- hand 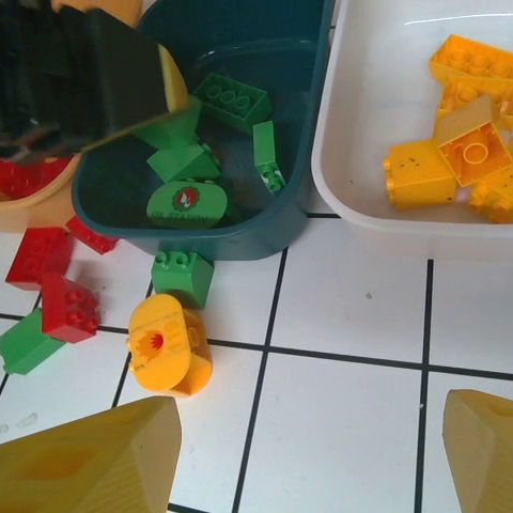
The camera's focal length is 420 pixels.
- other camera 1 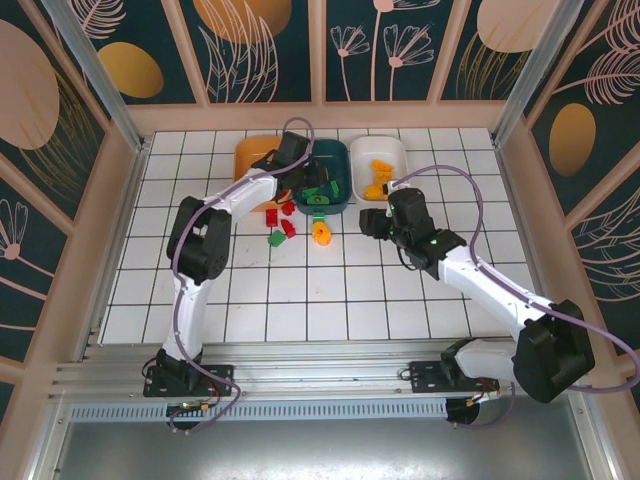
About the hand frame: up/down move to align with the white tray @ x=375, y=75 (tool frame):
Up: 5.5 cm
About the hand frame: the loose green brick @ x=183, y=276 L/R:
Left
